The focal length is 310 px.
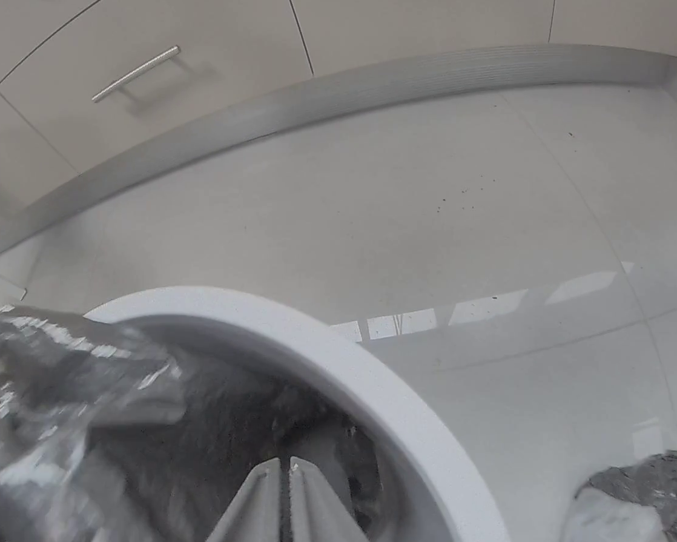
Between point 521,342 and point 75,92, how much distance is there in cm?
67.5

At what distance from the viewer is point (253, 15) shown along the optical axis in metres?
0.330

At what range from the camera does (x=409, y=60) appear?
43.9cm

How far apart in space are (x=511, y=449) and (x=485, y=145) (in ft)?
1.350

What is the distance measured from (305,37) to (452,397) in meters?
0.468

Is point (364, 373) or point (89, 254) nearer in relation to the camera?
point (364, 373)

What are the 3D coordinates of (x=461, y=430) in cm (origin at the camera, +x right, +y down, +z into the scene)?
(12.4, 15.1, 27.9)

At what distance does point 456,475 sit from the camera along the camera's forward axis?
65 mm

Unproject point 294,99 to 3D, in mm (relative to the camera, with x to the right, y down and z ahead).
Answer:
(-65, -288, 491)

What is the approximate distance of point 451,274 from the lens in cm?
36.3

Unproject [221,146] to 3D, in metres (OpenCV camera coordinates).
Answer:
(-0.216, -0.244, 0.557)

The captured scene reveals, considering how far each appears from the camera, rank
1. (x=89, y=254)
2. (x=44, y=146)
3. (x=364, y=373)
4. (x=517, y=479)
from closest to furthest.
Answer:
1. (x=364, y=373)
2. (x=517, y=479)
3. (x=44, y=146)
4. (x=89, y=254)

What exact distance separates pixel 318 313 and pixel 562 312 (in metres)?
0.279

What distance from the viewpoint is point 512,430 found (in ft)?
0.889

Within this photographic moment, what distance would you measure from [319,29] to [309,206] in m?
0.244

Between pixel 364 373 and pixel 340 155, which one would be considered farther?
pixel 340 155

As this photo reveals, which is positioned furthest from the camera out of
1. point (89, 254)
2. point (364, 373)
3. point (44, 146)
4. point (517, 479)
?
point (89, 254)

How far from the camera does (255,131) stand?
0.541 m

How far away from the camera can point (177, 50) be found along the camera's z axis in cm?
32.3

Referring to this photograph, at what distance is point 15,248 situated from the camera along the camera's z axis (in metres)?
0.596

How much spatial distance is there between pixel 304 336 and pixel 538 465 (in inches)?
12.28

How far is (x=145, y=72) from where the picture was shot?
1.151ft
